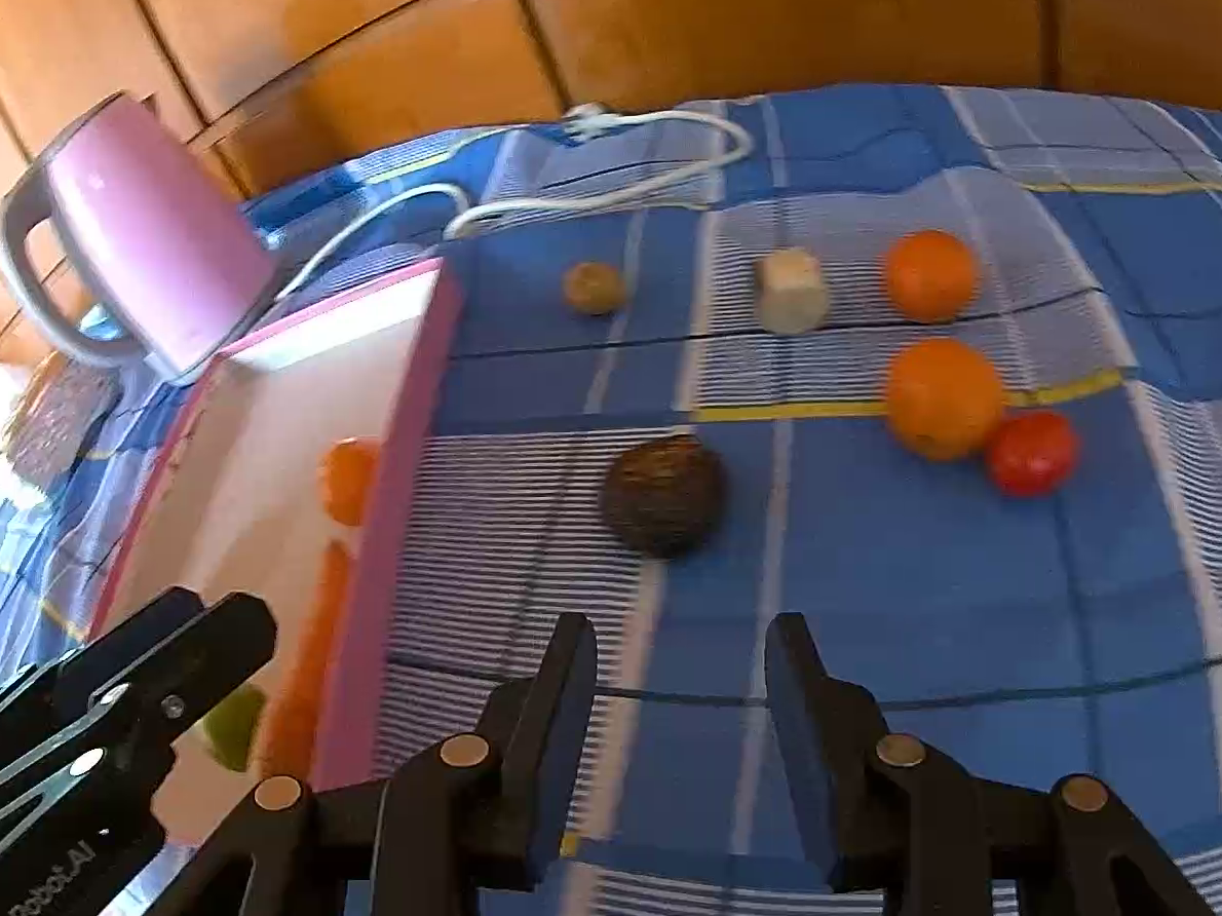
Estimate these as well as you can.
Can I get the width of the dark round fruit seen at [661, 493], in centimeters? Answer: 4.1 cm.
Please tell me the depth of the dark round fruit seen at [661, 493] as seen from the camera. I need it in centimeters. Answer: 19.1 cm.
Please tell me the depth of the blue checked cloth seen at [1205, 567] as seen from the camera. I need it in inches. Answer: 5.4 in.
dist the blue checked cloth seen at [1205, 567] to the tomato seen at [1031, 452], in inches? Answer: 2.7 in.
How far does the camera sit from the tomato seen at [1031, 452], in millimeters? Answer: 168 mm.
